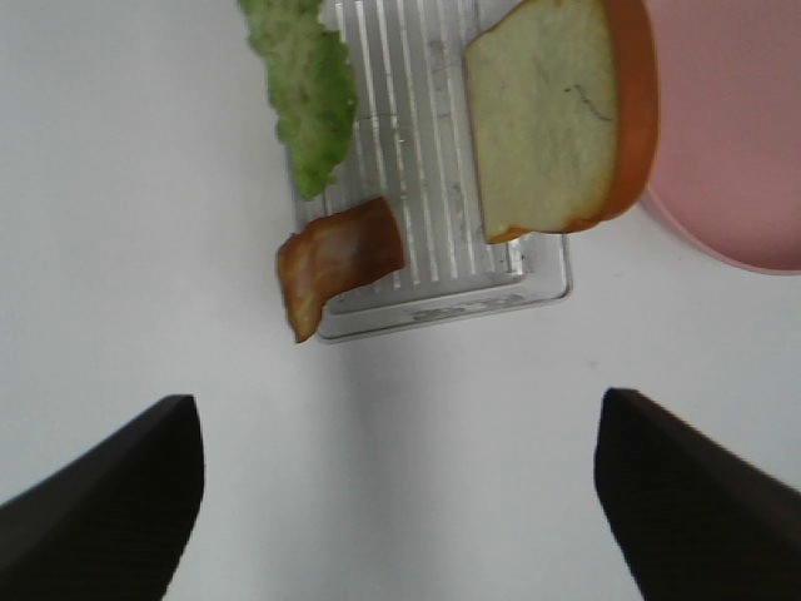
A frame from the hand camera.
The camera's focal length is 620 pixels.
[request] What would the camera-frame (x right, y up, z forward) coordinates of the pale top bread slice be, in centimeters, if you shifted the origin to the gripper's fingertips?
[reply] (6.7, 10.5, 13.2)
[request] Locate the bacon strip relative to the gripper fingertips. Express the answer as x, y, z in centimeters on the camera axes x right, y up, z forward.
[reply] (-2.7, 4.5, 22.0)
